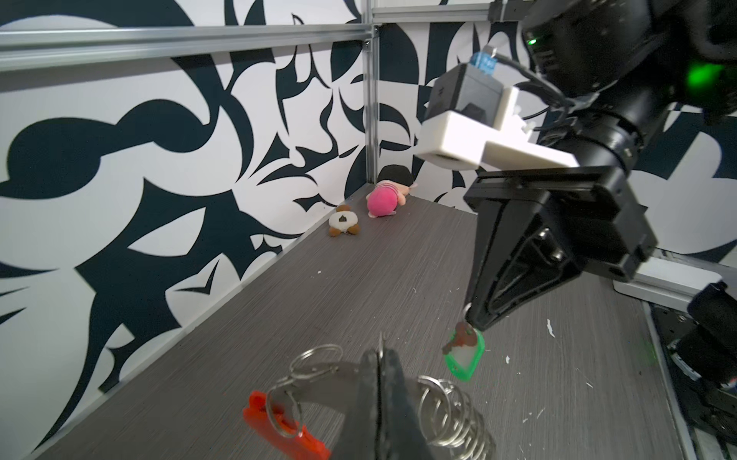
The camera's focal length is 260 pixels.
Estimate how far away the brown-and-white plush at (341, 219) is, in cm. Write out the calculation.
Physical span ≈ 7.6 cm
Endpoints: (328, 221), (357, 218)
Span in pixels = sqrt((357 - 328)^2 + (221 - 218)^2) = 29 px
Depth = focal length * physical span / span in pixels = 260 * 7.6 / 29 = 68.1 cm
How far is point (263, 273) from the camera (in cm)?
57.1
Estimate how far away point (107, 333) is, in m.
0.391
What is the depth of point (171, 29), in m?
0.343
